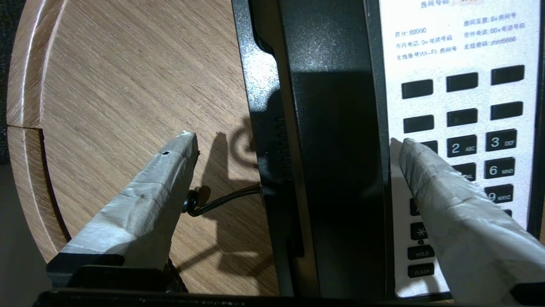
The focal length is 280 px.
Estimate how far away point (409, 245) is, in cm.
14.5
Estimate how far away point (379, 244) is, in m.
0.124
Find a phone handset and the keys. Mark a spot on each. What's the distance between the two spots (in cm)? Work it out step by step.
Phone handset: at (337, 149), depth ~ 11.5 cm
Keys: at (462, 147), depth ~ 13.6 cm
Gap in the image plane ~ 6.7 cm
Depth gap = 13.6 - 11.5 = 2.1 cm
Straight-line distance = sqrt(gap in the image plane**2 + depth gap**2) = sqrt(6.7**2 + 2.1**2) = 7.0 cm
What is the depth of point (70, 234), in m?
0.196
